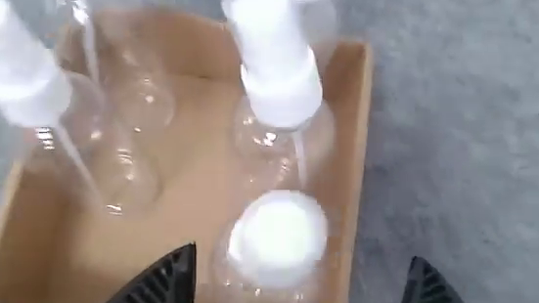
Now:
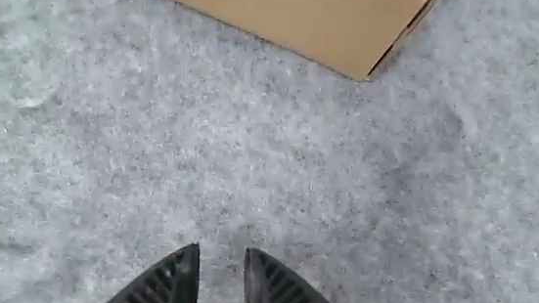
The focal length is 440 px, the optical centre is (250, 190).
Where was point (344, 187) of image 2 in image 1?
out of view
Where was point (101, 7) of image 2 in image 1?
out of view
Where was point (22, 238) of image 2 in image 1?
out of view
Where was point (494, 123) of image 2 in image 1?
out of view
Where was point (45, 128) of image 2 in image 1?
out of view
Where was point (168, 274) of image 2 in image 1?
on the gripper
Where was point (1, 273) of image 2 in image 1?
out of view
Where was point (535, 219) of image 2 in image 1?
out of view
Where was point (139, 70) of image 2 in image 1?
out of view
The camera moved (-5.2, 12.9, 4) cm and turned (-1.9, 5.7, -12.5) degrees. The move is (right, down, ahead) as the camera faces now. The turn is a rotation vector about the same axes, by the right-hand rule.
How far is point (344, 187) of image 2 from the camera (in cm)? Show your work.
In image 1: out of view, so can't triangulate
Depth ≈ 16.7 cm
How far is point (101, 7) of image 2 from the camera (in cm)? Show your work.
In image 1: out of view, so can't triangulate
Depth ≈ 17.5 cm
